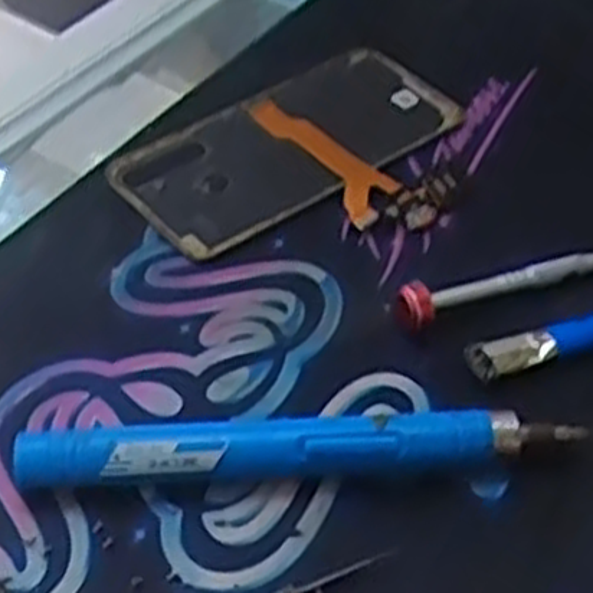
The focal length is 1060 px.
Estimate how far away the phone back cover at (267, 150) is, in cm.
46.7
